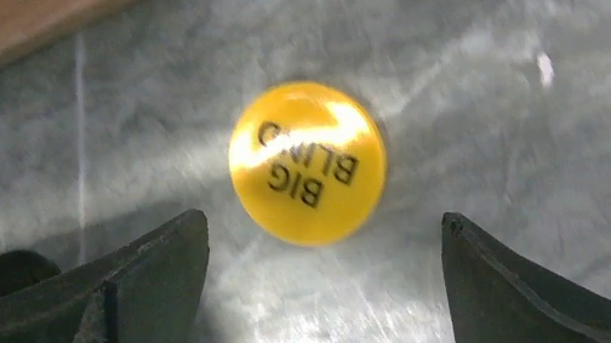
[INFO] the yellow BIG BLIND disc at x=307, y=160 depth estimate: 15.9 centimeters
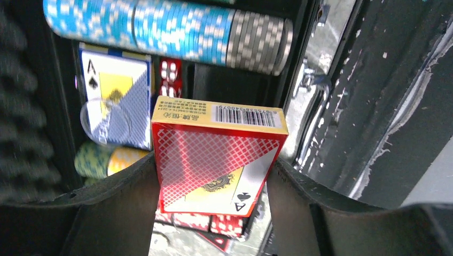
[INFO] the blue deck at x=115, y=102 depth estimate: 21.4 centimeters
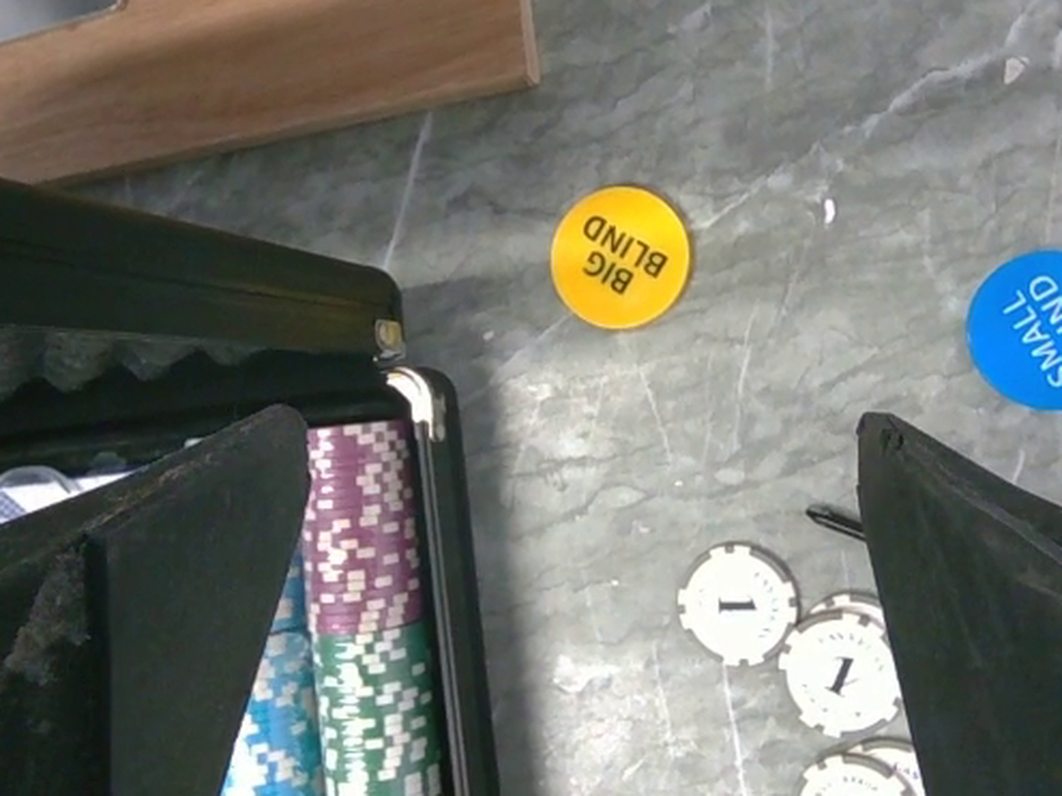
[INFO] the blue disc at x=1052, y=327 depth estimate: 29.2 centimeters
